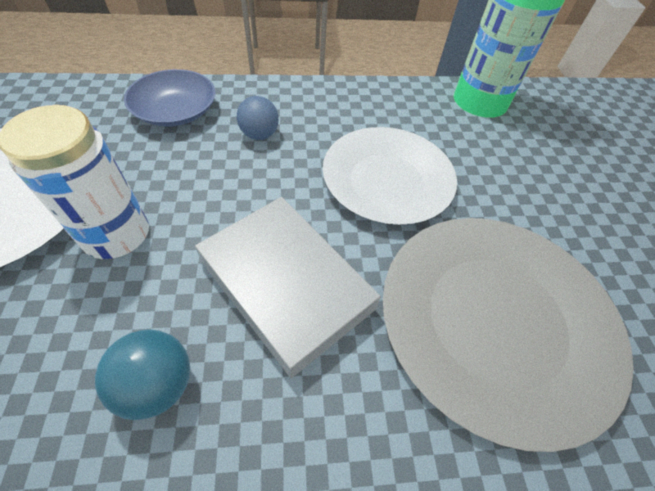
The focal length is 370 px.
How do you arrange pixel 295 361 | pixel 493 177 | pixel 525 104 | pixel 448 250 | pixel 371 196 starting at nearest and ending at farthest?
pixel 295 361 → pixel 448 250 → pixel 371 196 → pixel 493 177 → pixel 525 104

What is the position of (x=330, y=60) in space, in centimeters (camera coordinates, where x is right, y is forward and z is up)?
(1.7, 227.2, 112.1)

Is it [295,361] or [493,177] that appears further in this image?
[493,177]

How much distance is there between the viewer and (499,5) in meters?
0.475

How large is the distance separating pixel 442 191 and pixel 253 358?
0.984 ft

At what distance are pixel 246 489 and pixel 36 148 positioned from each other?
313 millimetres

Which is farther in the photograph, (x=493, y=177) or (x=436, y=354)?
(x=493, y=177)

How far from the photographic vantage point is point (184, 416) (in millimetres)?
323

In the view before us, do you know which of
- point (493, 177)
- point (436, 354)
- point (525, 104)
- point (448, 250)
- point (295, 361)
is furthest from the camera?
point (525, 104)

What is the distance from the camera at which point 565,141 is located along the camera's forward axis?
1.844 ft

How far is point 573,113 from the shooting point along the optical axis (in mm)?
603

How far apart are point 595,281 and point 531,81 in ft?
1.346

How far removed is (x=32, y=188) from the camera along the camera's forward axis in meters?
0.312

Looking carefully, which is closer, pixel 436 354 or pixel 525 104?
pixel 436 354

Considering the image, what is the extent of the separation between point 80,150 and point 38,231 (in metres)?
0.167

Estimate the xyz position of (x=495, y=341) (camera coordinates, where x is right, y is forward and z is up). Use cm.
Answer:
(16.7, 37.2, -9.6)

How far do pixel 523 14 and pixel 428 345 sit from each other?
42.1 cm

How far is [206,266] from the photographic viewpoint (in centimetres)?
39.4

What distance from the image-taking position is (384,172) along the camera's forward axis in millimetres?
498

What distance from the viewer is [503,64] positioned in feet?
1.687

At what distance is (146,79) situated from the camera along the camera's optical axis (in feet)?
1.806

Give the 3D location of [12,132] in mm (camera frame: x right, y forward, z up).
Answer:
(-251, 299, 91)

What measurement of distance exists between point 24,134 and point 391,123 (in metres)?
0.439
